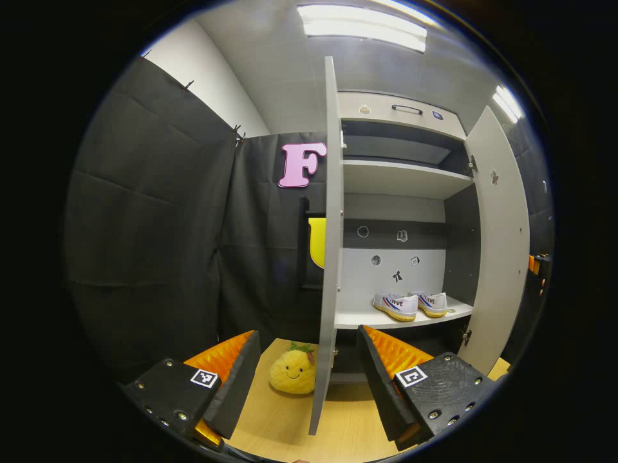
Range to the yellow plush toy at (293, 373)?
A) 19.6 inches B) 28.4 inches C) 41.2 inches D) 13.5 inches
A)

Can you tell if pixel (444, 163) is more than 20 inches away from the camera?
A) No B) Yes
B)

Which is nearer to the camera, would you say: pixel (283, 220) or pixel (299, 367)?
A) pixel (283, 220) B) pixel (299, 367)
B)

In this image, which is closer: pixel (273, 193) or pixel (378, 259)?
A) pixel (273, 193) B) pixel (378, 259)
B)

